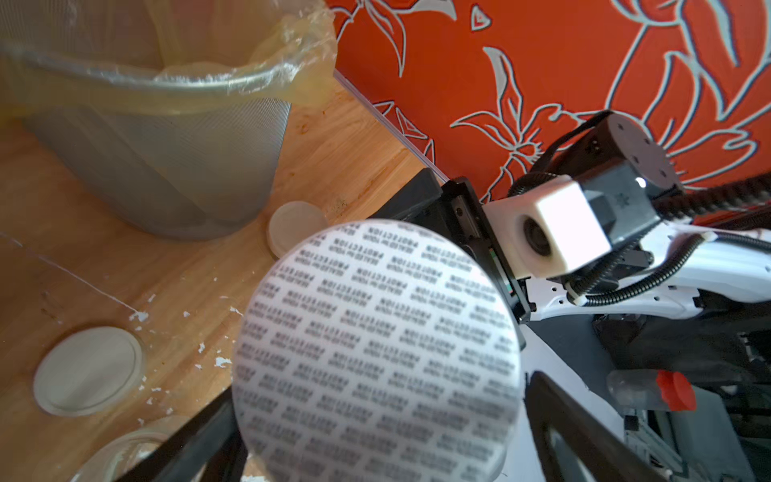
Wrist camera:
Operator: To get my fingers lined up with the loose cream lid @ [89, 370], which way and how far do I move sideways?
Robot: 0.316m left, more or less.
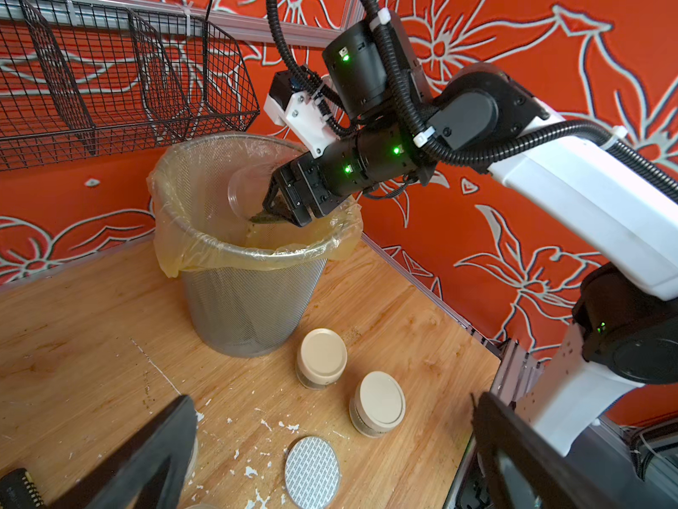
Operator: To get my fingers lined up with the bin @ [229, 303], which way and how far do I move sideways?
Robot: 0.144m left, more or less.
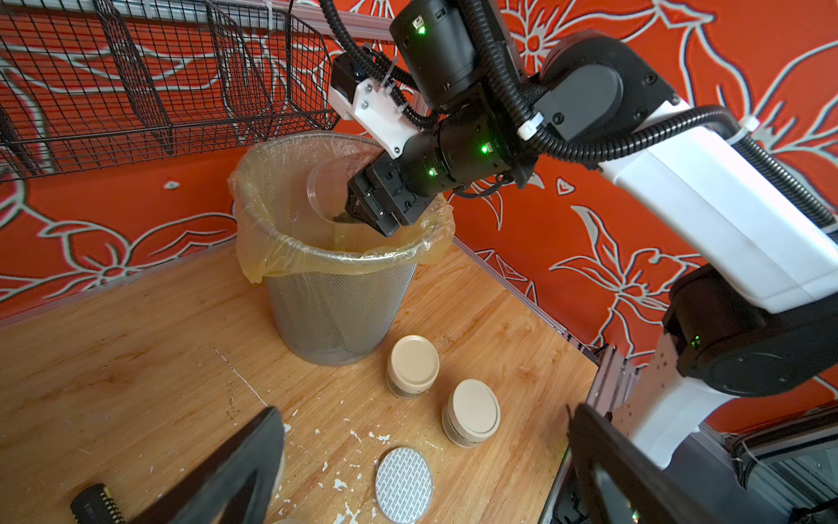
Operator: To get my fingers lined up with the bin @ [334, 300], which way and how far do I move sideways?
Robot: 0.113m left, more or less.
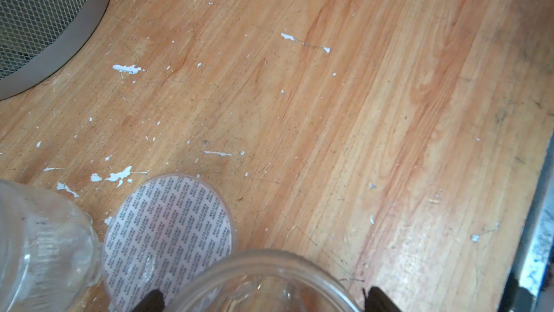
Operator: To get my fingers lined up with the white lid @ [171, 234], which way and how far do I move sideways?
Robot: 0.059m left, more or less.
